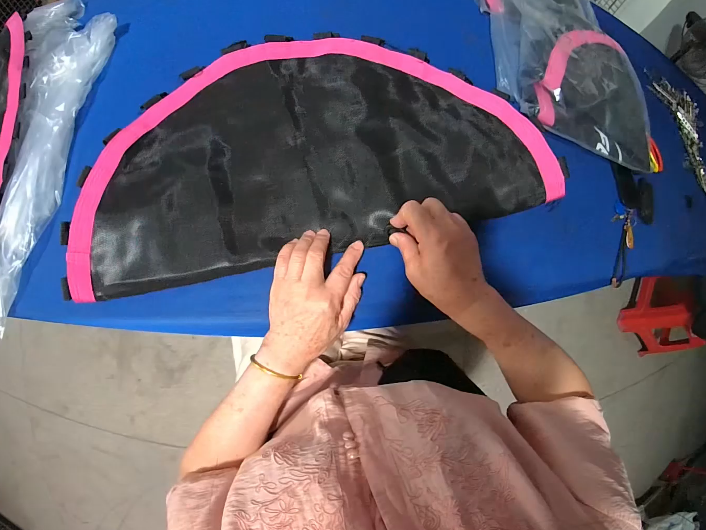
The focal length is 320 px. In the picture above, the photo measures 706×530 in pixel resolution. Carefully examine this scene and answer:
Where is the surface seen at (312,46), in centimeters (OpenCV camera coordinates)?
(-5.8, -35.5, 43.4)

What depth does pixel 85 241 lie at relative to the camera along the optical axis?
31.1 cm

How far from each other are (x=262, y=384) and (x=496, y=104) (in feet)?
1.689

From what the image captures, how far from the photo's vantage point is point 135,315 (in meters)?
0.357

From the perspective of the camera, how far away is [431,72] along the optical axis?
44.0 centimetres

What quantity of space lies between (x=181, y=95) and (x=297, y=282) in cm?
35.4

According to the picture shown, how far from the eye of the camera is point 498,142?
1.367 feet

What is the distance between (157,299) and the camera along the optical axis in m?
0.356

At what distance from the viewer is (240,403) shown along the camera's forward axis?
34.3 centimetres

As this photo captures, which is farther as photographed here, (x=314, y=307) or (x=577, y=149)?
(x=577, y=149)

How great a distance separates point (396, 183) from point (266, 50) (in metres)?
0.309

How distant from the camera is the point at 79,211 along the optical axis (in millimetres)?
307

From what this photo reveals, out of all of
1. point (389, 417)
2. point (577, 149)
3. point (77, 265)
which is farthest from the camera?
point (577, 149)

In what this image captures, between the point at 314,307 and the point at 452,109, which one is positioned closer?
the point at 314,307

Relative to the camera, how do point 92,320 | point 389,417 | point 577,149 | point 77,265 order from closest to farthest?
point 389,417 → point 77,265 → point 92,320 → point 577,149

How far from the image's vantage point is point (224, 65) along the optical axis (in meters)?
0.416

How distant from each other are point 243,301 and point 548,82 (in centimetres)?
61.4

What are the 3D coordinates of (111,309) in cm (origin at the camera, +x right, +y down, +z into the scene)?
(-32.4, 6.3, 34.3)

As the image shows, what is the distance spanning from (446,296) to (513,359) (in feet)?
0.378

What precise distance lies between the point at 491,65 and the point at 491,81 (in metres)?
0.048

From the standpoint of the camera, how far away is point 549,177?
39.1cm

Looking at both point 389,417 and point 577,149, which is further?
point 577,149

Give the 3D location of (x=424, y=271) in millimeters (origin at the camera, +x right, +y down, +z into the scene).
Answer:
(75, 7, 335)
